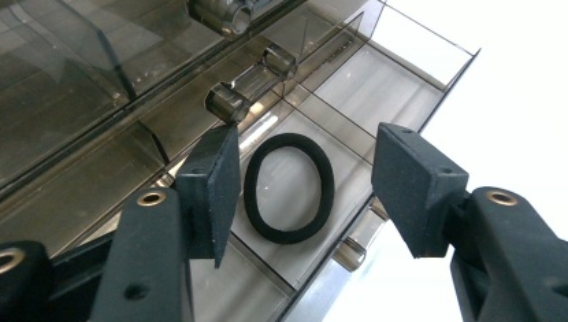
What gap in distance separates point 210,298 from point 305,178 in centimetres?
6.3

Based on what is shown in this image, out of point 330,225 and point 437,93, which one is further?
point 437,93

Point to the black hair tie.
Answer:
[290,185]

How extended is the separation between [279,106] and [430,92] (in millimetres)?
90

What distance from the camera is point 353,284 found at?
119 millimetres

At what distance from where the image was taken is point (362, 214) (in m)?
0.111

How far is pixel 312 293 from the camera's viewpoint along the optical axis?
115mm

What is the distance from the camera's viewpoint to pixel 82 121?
0.062 metres

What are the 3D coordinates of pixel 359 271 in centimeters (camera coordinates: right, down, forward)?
(3.1, 4.5, 12.1)

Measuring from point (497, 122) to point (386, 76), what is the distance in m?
0.067

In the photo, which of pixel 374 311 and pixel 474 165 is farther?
pixel 474 165

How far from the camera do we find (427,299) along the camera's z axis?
0.387 feet

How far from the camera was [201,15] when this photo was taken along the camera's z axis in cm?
6.4

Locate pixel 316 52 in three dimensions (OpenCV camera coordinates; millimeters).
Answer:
(16, -54, 146)

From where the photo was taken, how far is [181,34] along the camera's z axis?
0.227 ft

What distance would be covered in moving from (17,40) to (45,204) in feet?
0.133

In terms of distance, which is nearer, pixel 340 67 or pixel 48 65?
pixel 48 65

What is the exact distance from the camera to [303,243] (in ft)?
0.398
